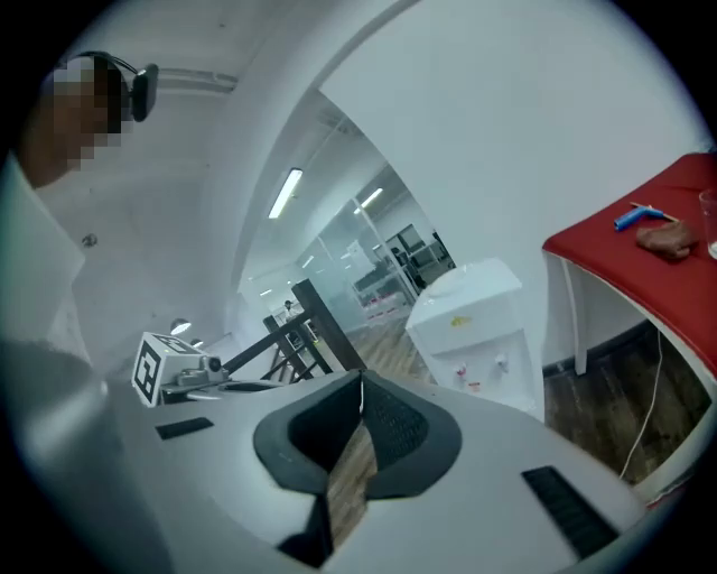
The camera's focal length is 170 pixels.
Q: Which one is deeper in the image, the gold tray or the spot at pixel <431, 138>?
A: not in this picture
Q: Estimate the distance between the camera and the dispenser. In metres, please. Just the number.
A: 0.34
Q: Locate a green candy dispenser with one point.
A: no green candy dispenser in view
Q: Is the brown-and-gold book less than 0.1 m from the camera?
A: not found
Q: Which is at less depth: the spot at pixel <326, 271> or the spot at pixel <357, 191>?
A: spot at pixel <357, 191>
